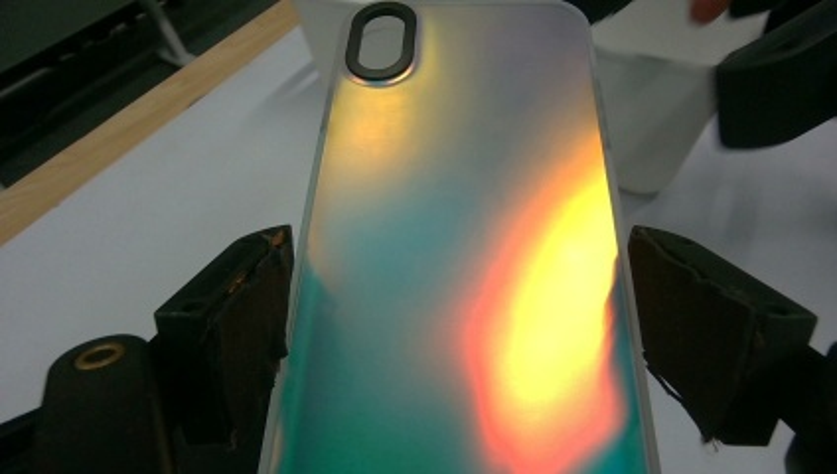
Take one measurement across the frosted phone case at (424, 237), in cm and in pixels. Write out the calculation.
Actual span ≈ 6.4 cm
Edge pixels: (303, 237), (616, 237)
Span in pixels = 616 − 303 = 313 px
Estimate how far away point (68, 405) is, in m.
0.051
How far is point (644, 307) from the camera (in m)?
0.085
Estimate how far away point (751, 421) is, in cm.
6.6
